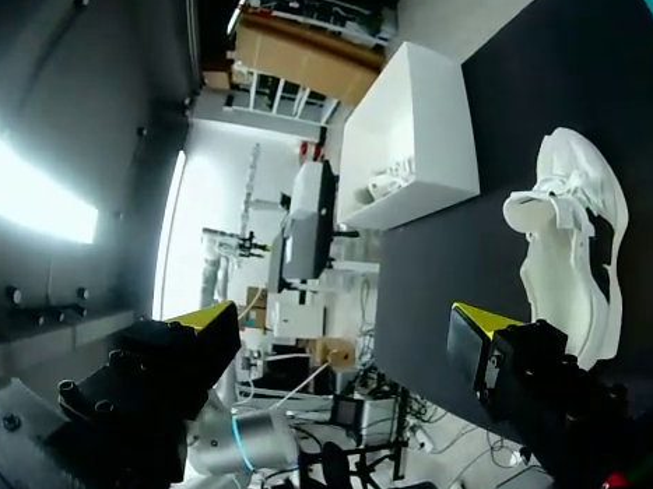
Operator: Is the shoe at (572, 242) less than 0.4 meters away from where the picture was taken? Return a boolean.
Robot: True
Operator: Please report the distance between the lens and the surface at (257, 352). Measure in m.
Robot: Approx. 4.41 meters
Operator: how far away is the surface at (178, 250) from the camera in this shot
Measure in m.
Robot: Approx. 4.51 meters
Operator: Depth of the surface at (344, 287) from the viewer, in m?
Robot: Approx. 3.36 meters
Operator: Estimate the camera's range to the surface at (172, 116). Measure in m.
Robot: Approx. 4.46 meters
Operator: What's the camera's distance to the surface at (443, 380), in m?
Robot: Approx. 0.49 meters
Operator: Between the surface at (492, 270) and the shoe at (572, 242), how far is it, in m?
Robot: Approx. 0.23 meters
